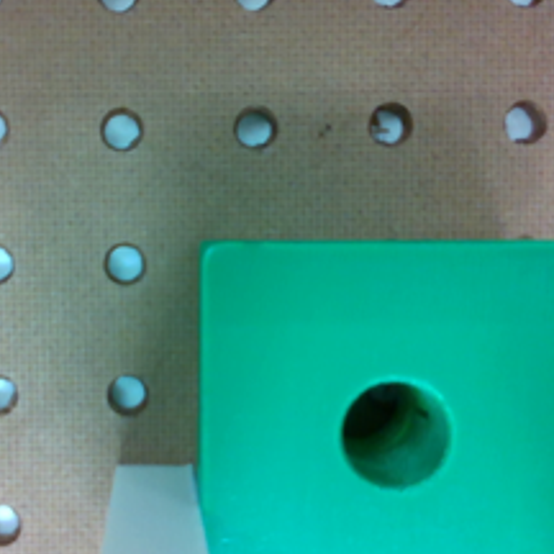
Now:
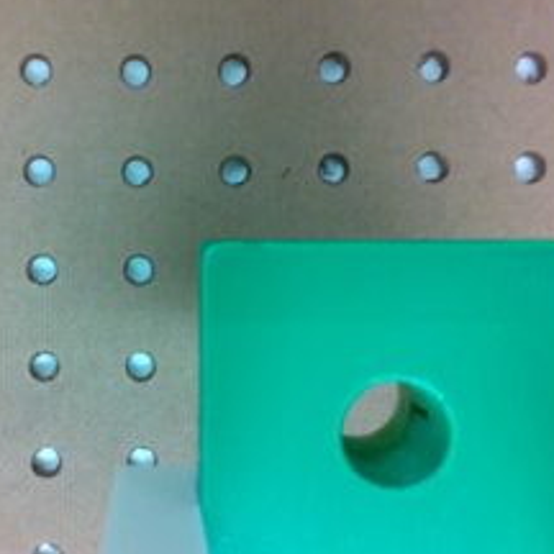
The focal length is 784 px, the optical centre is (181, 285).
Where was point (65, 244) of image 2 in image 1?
[24, 230]
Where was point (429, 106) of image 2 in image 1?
[520, 38]
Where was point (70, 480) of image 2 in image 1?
[33, 550]
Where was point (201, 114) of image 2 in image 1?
[208, 49]
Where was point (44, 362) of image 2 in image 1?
out of view
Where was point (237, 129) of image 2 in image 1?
[258, 70]
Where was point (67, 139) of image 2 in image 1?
[26, 85]
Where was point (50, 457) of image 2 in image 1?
[5, 518]
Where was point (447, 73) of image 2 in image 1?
out of view
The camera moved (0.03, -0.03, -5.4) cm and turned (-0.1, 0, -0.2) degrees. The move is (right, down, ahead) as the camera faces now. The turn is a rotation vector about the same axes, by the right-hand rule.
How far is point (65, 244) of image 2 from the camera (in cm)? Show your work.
Same point in image 1: (24, 230)
Lens distortion: small
With the camera's turn undone = (24, 230) rotated by (0.1, 0, 0.2) degrees = (24, 228)
Shift in x = 24 − 65 = -41 px
Pixels from centre = 24 − 181 = -157 px
Depth = (focal length × move right − pixels from centre × move ahead) / shift = (784 × 0.03 − (-157) × (-5.4)) / (-41) = (23.52 − 847.8) / (-41) = -824.28 / (-41) = 20.1 cm
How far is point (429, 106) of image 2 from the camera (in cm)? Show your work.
Same point in image 1: (520, 38)
Lens distortion: small
With the camera's turn undone = (520, 38) rotated by (0.1, 0, 0.2) degrees = (521, 38)
Shift in x = 521 − 429 = 92 px
Pixels from centre = 521 − 181 = 340 px
Depth = (focal length × move right − pixels from centre × move ahead) / shift = (784 × 0.03 − 340 × (-5.4)) / 92 = (23.52 − (-1836)) / 92 = 1859.52 / 92 = 20.2 cm
